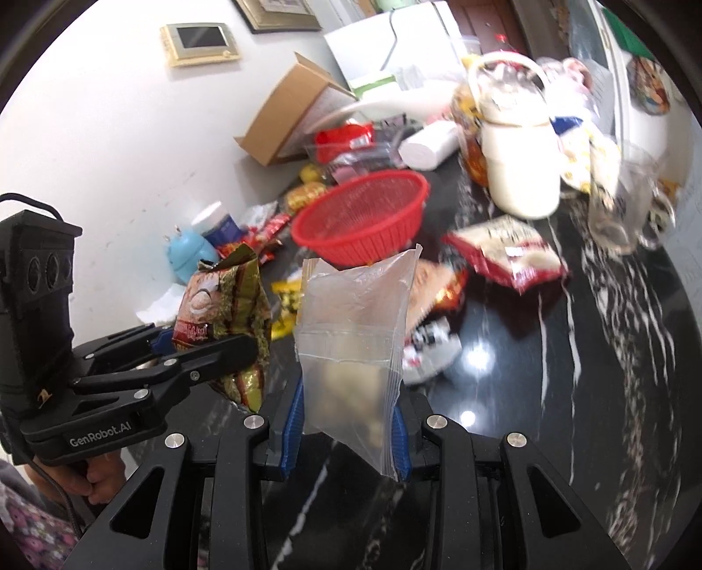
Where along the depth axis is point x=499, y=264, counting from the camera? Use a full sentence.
The depth at point x=499, y=264 is 193 mm.

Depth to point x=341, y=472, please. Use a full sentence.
The estimated depth of point x=341, y=472 from the camera is 172 mm.

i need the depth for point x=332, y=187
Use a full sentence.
The range from the camera to point x=332, y=187 is 545 mm.

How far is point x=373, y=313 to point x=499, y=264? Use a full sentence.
The straight-line distance between point x=373, y=313 and point x=499, y=264 is 158 mm.

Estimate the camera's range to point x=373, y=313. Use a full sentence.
The depth at point x=373, y=313 is 90 mm.

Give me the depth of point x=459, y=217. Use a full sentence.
The z-distance from the camera to point x=459, y=217 is 317 mm.

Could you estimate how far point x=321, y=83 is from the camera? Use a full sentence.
From the lens, point x=321, y=83 is about 394 mm away.

